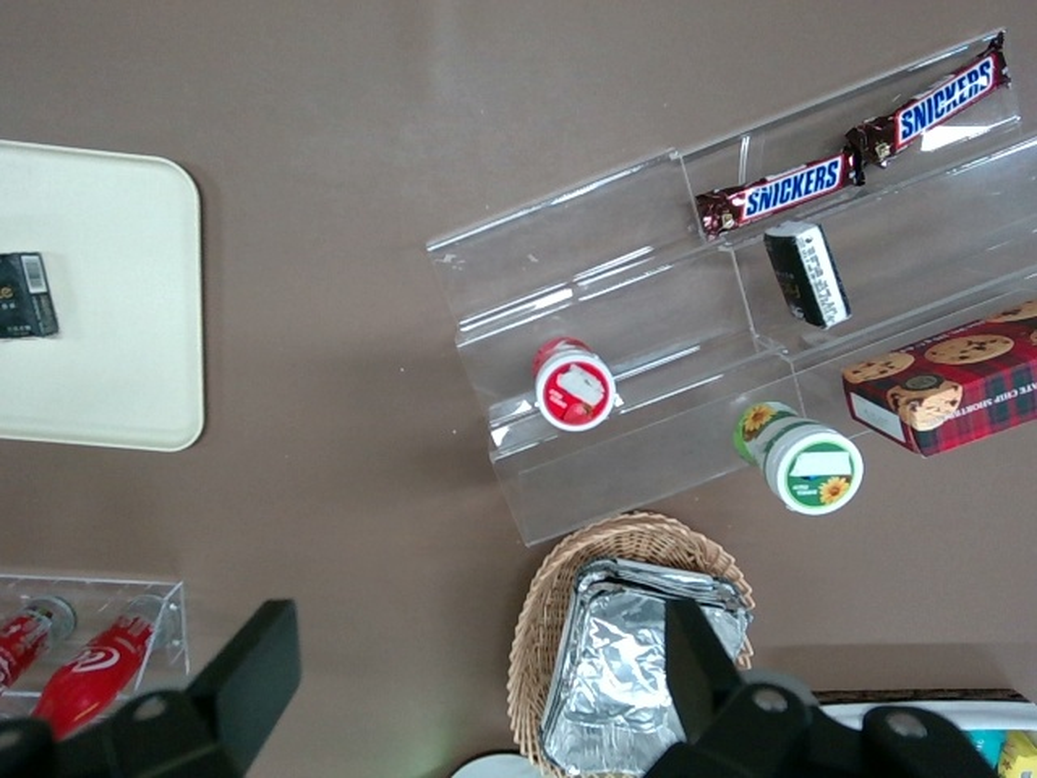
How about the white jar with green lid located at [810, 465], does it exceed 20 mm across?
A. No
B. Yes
B.

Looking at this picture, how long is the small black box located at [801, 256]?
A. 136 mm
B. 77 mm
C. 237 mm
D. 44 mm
B.

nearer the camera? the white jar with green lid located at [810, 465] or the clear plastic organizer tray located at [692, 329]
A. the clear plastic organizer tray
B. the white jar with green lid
B.

